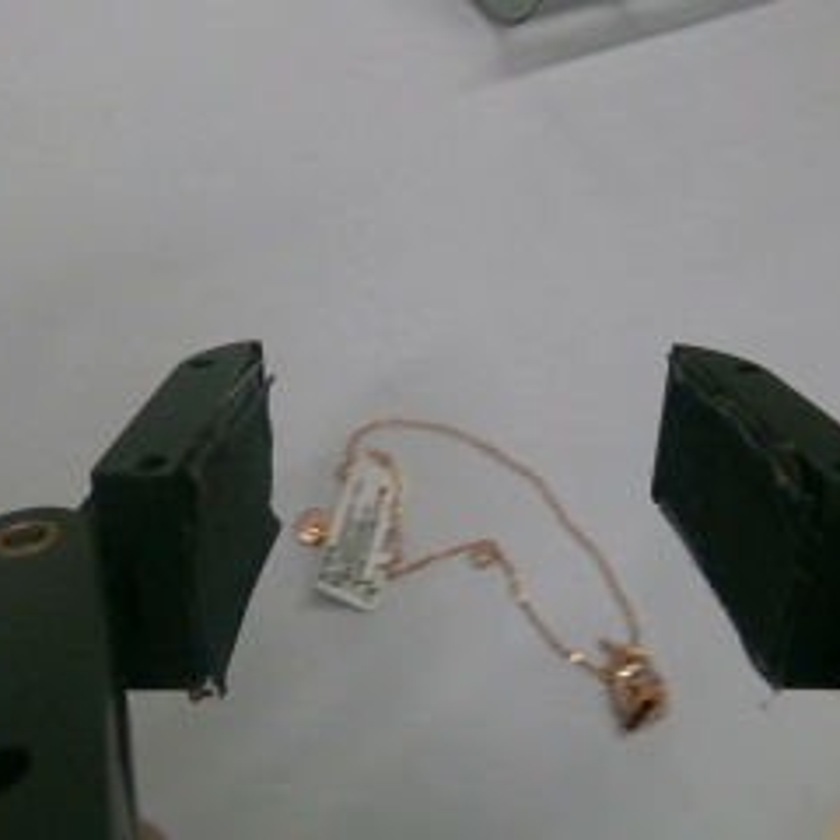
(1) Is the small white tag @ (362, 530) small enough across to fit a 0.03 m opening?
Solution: Yes.
